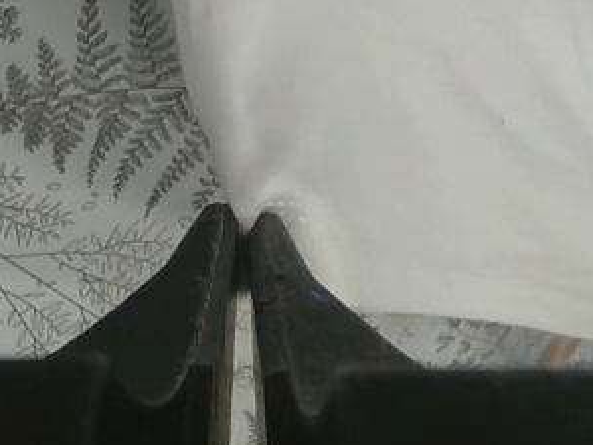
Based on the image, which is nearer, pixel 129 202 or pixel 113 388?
pixel 113 388

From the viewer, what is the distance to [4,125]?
8.98 inches

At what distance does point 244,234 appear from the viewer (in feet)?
0.427

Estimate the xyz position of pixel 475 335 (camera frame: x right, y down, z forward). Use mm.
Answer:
(119, 74, 538)

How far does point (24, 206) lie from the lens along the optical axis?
0.812ft

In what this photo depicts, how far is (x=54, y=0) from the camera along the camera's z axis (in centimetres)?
21.7

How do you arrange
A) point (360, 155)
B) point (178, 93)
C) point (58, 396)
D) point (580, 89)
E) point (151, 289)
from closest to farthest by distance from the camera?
point (58, 396) → point (151, 289) → point (178, 93) → point (360, 155) → point (580, 89)

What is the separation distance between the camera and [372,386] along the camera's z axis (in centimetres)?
3.5

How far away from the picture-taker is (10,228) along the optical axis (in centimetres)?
24.8

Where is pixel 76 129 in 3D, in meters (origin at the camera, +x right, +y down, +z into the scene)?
(-0.071, -0.030, 0.246)

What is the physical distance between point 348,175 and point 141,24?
9.7 centimetres

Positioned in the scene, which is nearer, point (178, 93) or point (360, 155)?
point (178, 93)

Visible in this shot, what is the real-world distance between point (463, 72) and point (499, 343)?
0.300 m

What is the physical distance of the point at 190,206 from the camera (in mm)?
297

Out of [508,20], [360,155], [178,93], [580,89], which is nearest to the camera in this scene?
[178,93]

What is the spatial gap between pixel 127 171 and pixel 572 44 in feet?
0.732

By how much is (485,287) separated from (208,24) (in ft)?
0.658

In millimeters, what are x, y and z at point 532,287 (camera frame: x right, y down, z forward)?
(116, 31, 394)

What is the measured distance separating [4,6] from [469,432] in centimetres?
20.8

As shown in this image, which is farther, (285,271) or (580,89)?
(580,89)

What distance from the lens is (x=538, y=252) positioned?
1.272ft

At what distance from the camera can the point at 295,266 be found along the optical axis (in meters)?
0.111
